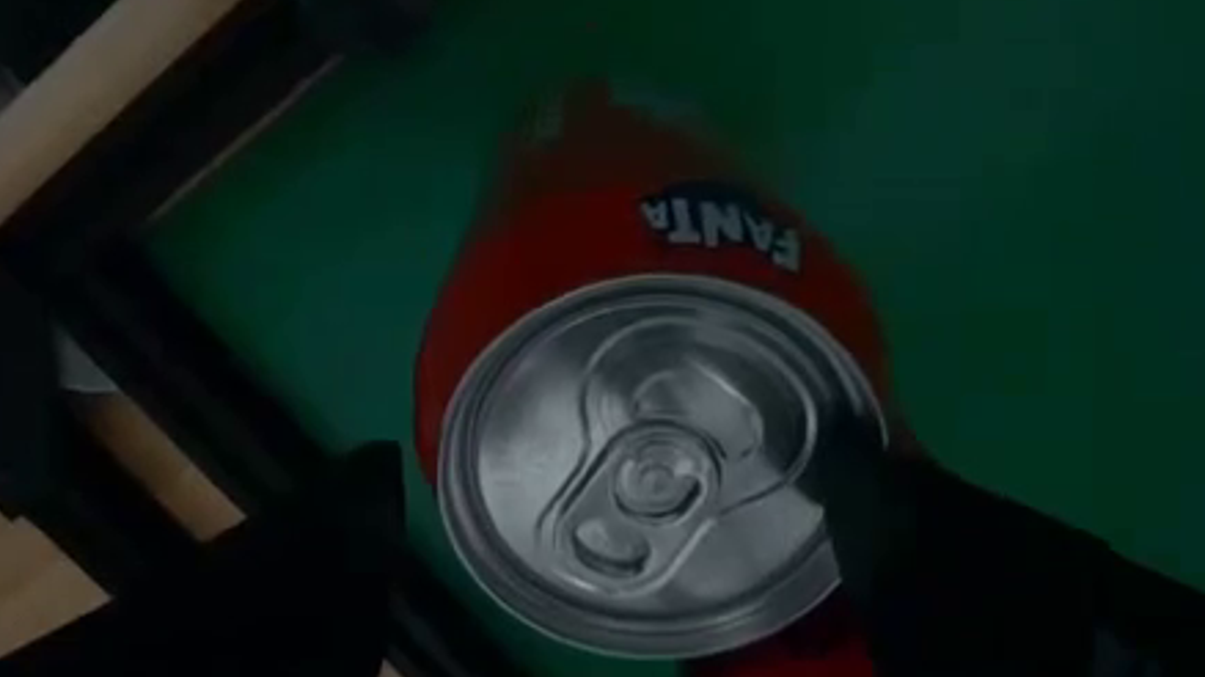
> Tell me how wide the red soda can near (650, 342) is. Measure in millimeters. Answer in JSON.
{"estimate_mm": 53}
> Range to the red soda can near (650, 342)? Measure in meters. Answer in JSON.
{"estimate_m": 0.105}
